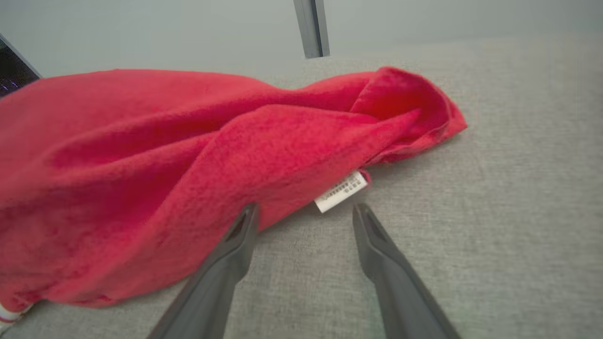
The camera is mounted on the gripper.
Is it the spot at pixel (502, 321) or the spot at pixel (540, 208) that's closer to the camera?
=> spot at pixel (502, 321)
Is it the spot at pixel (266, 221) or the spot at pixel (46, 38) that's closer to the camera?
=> spot at pixel (266, 221)
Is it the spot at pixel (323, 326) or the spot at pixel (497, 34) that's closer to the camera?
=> spot at pixel (323, 326)
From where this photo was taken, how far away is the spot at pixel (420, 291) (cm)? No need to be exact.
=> 6
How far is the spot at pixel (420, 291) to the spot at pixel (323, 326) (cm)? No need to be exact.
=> 5
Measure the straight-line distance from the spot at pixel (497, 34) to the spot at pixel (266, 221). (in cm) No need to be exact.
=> 66
